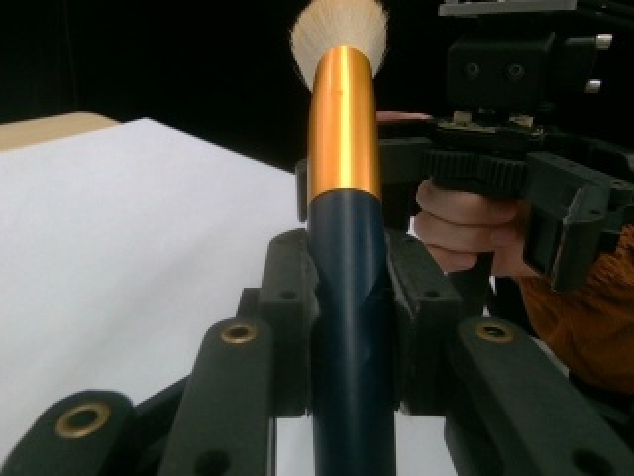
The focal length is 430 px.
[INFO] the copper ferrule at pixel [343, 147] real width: 1.5 cm
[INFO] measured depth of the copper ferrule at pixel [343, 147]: 9.0 cm
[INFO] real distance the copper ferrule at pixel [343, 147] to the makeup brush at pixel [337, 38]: 3.4 cm
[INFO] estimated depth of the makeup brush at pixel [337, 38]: 10.6 cm
